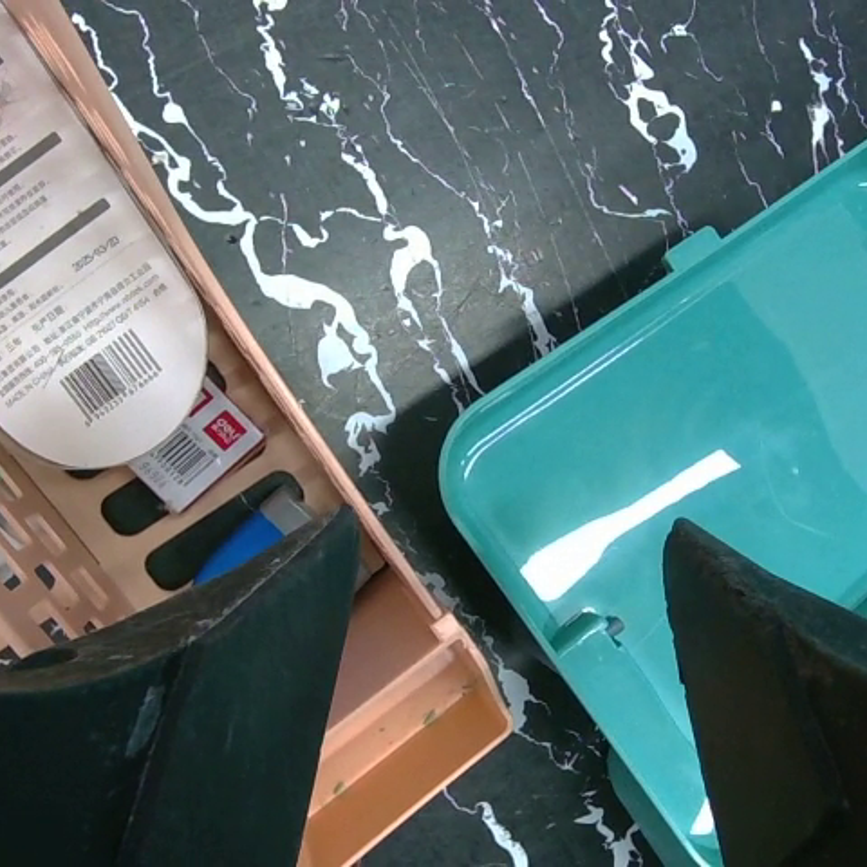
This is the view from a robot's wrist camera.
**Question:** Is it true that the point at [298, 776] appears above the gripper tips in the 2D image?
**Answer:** Nope

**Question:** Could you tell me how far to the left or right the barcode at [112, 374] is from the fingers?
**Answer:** 11.3 cm to the left

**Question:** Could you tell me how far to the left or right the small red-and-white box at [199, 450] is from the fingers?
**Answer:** 10.1 cm to the left

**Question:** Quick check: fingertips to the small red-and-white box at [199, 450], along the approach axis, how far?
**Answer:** About 6.3 cm

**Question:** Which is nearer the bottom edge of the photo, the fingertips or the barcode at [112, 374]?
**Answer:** The fingertips

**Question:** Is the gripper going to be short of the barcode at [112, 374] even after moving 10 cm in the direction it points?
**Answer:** Nope

